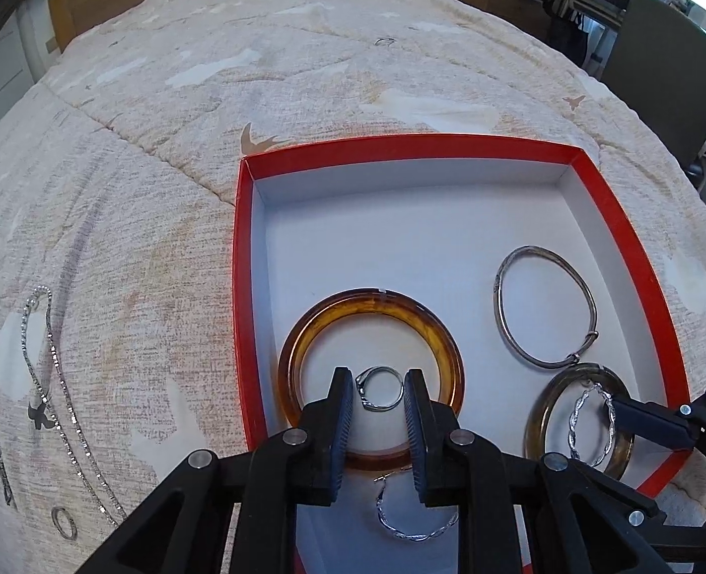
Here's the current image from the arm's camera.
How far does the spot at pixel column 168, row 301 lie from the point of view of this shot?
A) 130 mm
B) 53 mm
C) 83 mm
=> A
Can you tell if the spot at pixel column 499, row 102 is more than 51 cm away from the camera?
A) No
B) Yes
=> A
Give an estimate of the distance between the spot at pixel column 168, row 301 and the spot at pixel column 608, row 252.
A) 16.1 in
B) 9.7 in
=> B
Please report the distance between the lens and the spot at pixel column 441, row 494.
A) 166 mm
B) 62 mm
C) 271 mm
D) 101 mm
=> B
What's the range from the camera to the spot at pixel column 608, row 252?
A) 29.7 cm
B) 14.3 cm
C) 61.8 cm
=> B
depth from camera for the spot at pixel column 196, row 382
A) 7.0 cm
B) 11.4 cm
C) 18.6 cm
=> B
